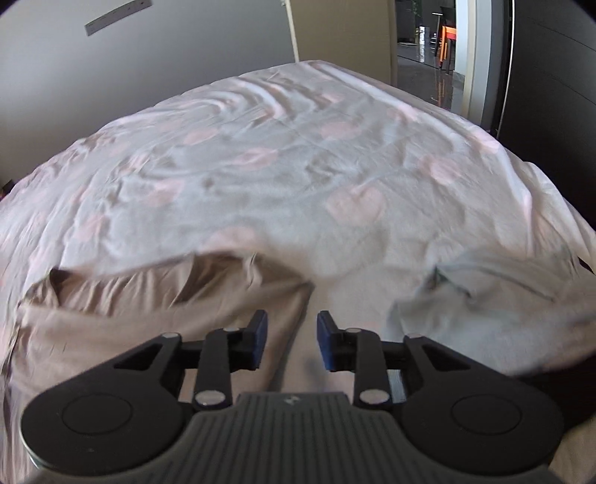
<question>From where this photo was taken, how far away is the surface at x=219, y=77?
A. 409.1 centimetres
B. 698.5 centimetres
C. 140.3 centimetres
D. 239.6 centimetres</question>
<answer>C. 140.3 centimetres</answer>
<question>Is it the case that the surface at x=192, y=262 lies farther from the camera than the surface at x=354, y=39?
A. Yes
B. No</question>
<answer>B. No</answer>
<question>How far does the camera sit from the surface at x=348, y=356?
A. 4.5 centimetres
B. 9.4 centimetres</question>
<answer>B. 9.4 centimetres</answer>
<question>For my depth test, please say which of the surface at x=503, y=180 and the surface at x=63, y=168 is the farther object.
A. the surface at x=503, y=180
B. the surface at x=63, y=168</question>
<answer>B. the surface at x=63, y=168</answer>
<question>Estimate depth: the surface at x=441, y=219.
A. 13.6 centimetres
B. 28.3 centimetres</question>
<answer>B. 28.3 centimetres</answer>
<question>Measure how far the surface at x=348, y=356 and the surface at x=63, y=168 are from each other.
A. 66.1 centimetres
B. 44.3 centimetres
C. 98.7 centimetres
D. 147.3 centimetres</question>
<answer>C. 98.7 centimetres</answer>
